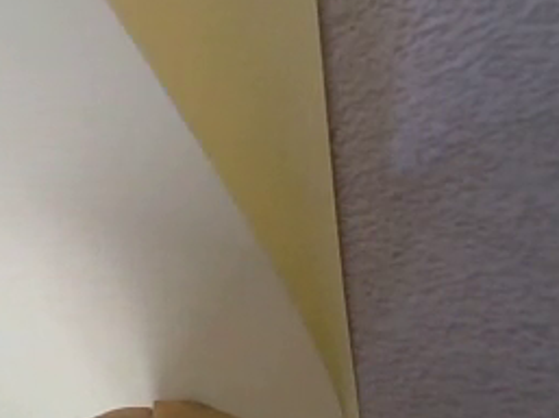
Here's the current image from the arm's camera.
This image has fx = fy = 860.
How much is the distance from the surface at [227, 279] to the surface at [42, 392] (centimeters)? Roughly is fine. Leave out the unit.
5
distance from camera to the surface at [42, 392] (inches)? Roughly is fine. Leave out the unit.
4
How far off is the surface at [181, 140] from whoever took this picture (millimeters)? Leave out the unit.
71
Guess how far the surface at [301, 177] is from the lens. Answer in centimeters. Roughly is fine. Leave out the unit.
7
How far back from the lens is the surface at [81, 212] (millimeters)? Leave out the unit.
86
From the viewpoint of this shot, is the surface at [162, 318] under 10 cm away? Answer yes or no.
yes
